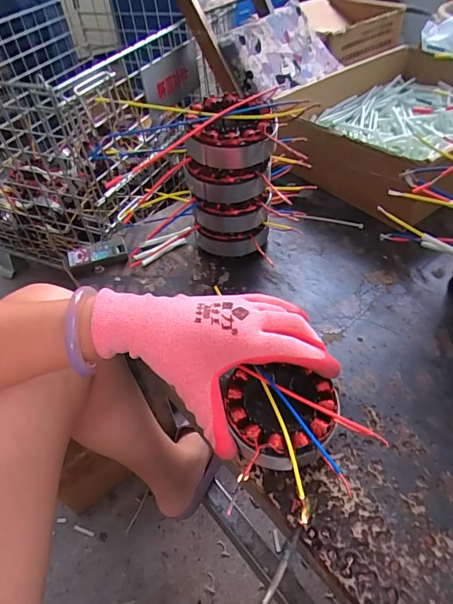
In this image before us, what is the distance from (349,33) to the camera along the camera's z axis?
1.290 meters

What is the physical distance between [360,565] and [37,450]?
0.283m

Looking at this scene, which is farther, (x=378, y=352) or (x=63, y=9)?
(x=63, y=9)

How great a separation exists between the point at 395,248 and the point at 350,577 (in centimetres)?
32.5

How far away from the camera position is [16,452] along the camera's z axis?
1.161 ft

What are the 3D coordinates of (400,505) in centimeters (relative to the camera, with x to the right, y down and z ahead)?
(12.3, 14.3, 28.5)

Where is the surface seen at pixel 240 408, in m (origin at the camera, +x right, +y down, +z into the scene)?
(0.010, 0.080, 0.303)

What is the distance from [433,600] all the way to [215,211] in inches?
13.85

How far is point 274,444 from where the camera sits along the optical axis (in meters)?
0.281

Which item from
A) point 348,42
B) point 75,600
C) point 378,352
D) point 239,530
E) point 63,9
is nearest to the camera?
point 378,352

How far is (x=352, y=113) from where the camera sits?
0.619 meters

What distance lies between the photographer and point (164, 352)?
285 millimetres

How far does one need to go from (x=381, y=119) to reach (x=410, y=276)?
296 millimetres

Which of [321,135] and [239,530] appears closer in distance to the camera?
[321,135]

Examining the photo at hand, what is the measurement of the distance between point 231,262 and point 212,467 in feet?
1.263

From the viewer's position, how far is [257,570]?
61.0 centimetres

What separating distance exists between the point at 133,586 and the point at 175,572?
0.078m

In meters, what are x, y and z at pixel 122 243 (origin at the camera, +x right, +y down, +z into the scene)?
(-0.124, -0.069, 0.481)

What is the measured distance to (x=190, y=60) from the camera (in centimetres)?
108.3

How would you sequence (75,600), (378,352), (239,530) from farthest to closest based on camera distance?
1. (75,600)
2. (239,530)
3. (378,352)

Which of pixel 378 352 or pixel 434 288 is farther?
pixel 434 288

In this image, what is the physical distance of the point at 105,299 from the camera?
11.83 inches

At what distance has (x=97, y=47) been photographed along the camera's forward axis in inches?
66.53
